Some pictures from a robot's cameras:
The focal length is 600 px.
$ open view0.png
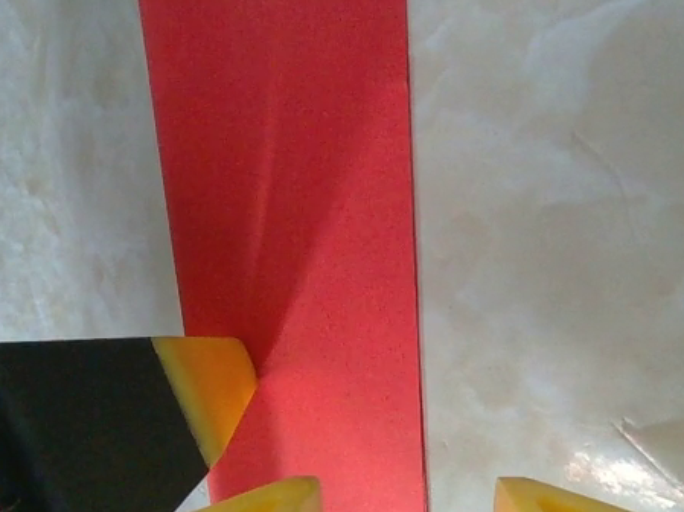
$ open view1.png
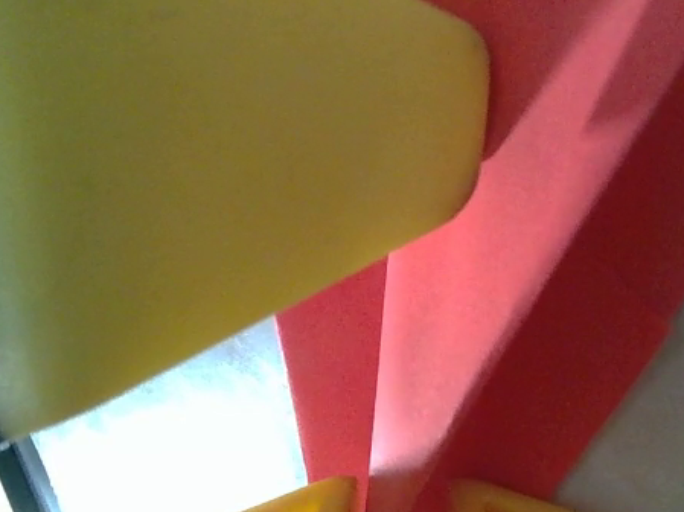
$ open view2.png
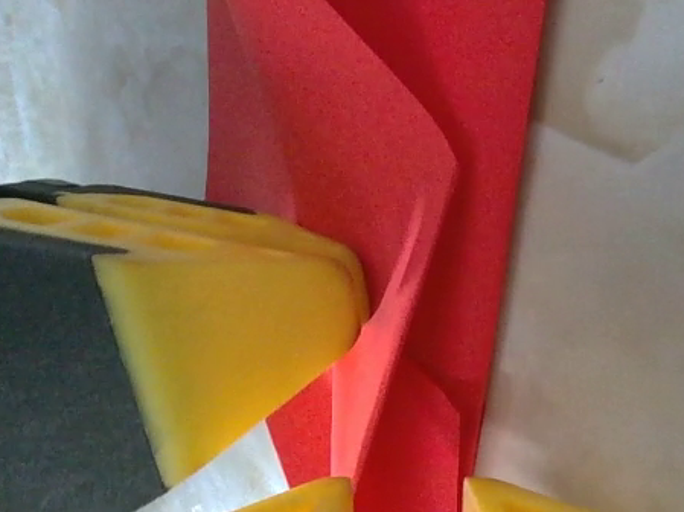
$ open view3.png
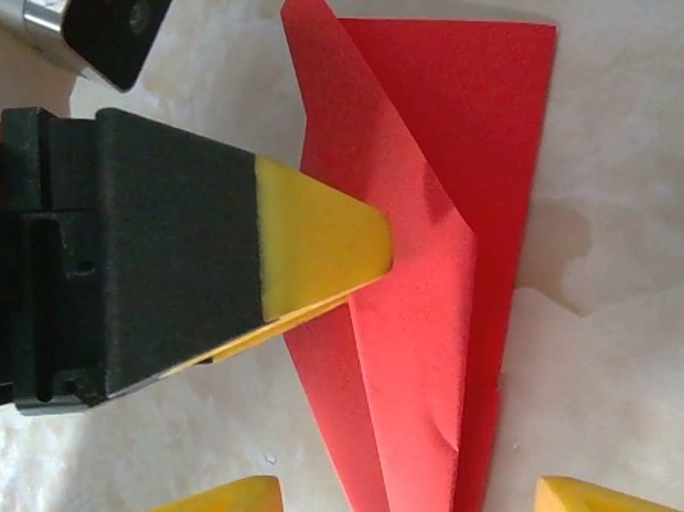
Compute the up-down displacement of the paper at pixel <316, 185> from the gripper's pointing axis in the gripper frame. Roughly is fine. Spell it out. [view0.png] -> Up three centimetres
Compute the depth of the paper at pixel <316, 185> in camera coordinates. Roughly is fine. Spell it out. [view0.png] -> Fifteen centimetres
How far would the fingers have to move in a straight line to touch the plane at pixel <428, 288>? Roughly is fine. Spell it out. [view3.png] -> Eight centimetres
